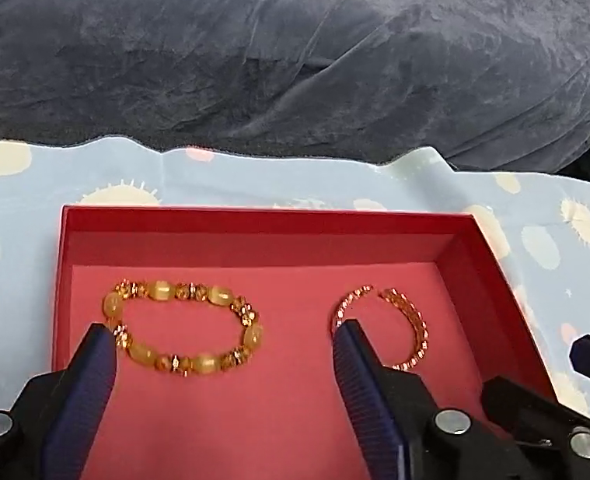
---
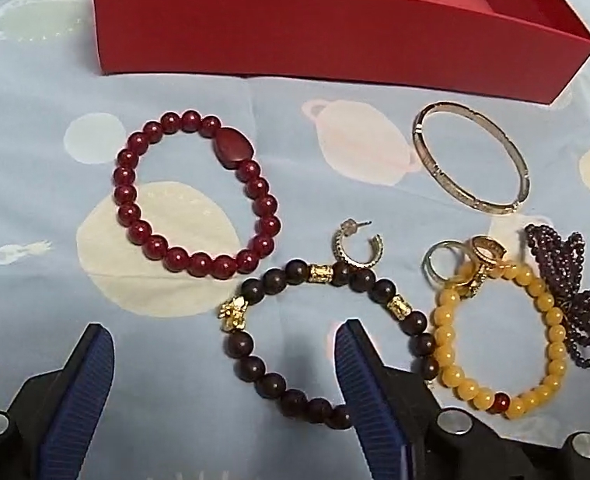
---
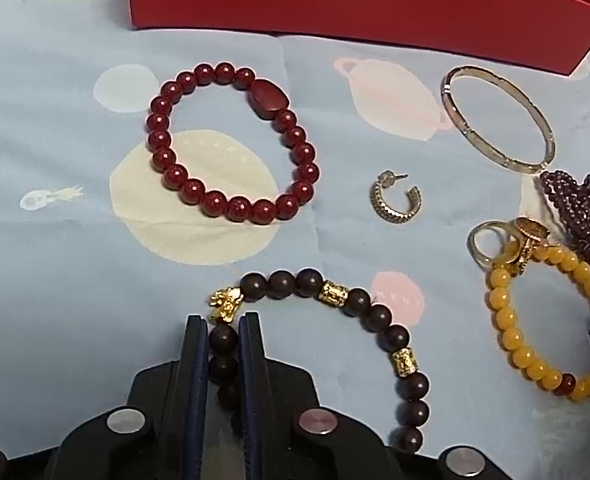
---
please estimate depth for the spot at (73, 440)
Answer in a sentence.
It's roughly 69 mm from the lens.
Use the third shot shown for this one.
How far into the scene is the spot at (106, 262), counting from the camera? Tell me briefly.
Close to 130 mm.
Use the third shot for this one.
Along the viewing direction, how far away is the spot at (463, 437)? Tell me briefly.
131 mm from the camera.
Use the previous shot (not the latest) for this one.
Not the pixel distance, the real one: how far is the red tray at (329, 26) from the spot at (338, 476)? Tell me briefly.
Close to 160 mm.
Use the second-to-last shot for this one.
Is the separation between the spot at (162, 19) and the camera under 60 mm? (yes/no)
No.
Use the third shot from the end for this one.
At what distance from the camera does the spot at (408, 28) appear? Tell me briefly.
Around 771 mm.
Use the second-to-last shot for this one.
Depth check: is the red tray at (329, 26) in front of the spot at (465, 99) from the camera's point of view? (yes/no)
Yes.
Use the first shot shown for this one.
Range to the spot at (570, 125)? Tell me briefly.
Roughly 998 mm.
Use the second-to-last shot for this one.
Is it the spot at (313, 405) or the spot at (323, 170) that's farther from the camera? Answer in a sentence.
The more distant is the spot at (323, 170).
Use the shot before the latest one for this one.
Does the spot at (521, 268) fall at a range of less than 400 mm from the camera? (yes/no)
Yes.
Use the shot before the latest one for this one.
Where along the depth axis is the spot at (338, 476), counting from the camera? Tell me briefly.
132 mm from the camera.
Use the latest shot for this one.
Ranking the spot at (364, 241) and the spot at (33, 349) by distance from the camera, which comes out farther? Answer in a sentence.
The spot at (364, 241) is further away.
